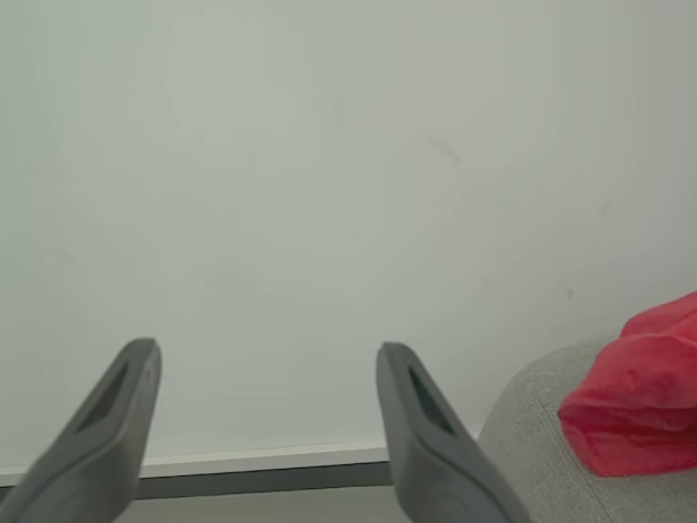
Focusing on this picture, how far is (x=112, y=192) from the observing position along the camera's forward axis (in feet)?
1.894

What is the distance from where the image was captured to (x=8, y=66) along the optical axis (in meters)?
0.528

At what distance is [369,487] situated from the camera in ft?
2.373

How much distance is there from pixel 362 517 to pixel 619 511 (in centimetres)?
47.0

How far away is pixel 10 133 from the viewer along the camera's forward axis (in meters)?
0.551

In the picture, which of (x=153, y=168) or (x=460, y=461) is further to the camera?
(x=153, y=168)

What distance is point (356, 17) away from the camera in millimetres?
533

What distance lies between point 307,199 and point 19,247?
33.6cm

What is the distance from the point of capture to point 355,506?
27.27 inches

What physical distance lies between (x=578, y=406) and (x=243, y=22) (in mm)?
439

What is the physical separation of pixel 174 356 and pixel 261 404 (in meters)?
0.127

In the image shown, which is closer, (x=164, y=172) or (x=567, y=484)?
(x=567, y=484)

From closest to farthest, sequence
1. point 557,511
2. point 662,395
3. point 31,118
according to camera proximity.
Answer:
point 662,395
point 557,511
point 31,118

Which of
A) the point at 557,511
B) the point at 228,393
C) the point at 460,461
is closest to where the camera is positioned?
the point at 460,461

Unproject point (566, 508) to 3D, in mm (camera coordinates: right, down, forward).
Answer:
(114, 130, 293)

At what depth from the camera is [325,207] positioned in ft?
1.952

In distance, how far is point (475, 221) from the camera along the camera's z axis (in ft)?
1.993

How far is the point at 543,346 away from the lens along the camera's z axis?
66.2cm

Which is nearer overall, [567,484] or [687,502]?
[687,502]

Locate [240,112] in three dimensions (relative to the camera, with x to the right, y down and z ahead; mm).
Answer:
(-110, -148, 557)

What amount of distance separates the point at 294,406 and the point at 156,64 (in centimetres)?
41.8

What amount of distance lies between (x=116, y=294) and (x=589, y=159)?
1.722ft

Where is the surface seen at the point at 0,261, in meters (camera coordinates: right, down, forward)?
(-0.407, -0.003, 0.598)
